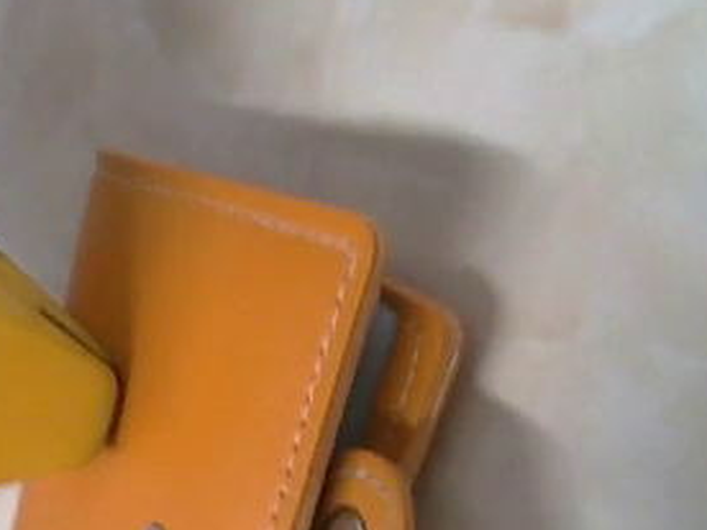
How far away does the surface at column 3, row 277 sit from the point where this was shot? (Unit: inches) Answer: Roughly 6 inches.
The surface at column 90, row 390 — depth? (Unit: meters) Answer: Roughly 0.14 meters.
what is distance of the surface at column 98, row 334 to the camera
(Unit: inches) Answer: Roughly 6 inches.
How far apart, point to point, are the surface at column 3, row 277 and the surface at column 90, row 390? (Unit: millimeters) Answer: Roughly 23 millimeters.
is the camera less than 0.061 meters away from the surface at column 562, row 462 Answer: No.
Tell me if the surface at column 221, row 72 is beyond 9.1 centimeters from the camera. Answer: Yes.
